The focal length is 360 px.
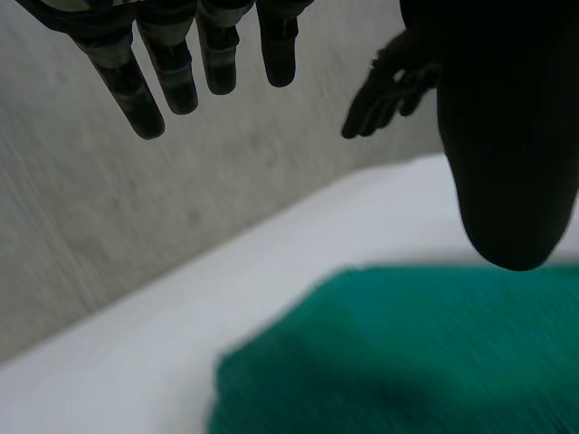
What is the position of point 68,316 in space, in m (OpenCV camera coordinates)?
(-0.341, 0.148, 0.540)

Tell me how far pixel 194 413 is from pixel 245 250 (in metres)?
0.347

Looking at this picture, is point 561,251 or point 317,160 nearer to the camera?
point 561,251

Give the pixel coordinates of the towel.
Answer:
(408, 362)

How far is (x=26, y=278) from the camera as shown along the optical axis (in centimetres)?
51.1

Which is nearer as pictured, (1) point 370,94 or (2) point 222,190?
(1) point 370,94

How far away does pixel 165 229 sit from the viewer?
24.69 inches

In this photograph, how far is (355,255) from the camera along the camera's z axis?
405mm

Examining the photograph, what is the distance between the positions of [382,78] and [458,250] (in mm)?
205

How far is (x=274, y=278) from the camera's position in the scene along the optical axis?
16.71 inches

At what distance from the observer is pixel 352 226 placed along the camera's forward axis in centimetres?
50.0

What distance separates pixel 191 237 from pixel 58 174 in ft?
0.761

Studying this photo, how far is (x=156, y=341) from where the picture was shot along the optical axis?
0.382m

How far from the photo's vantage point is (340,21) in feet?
2.880

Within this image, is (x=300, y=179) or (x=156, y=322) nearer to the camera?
(x=156, y=322)

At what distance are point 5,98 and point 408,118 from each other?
3.055 ft

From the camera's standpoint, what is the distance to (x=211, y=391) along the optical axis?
0.267 meters

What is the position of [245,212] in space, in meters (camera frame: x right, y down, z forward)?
(-0.091, -0.016, 0.723)
